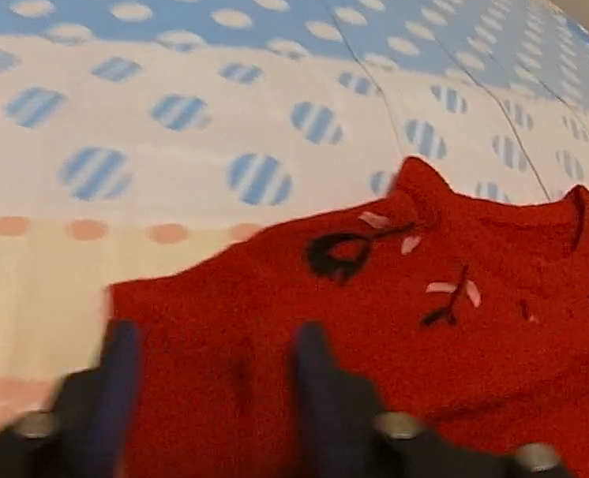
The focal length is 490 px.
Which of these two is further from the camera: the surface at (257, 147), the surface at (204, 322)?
The surface at (257, 147)

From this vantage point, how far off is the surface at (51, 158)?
Approx. 0.199 meters

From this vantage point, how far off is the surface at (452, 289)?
Approx. 0.208 meters

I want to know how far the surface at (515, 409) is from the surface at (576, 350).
Approx. 0.056 meters

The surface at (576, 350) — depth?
Approx. 0.204 meters

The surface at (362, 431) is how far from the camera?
Approx. 0.081 meters

